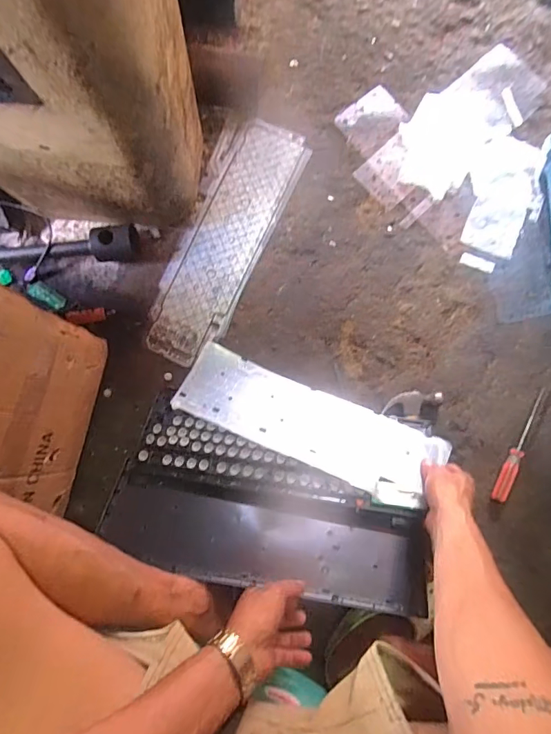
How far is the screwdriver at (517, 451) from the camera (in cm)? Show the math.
Edge pixels: (542, 388), (496, 503)
True size parallel to the image plane ≈ 20.2 cm
Size in the image = √((542 - 496)² + (503 - 388)²) = 124 px
Focal length ≈ 430 px
Depth = focal length · true size / size in the image = 430 · 20.2 / 124 = 70.0 cm
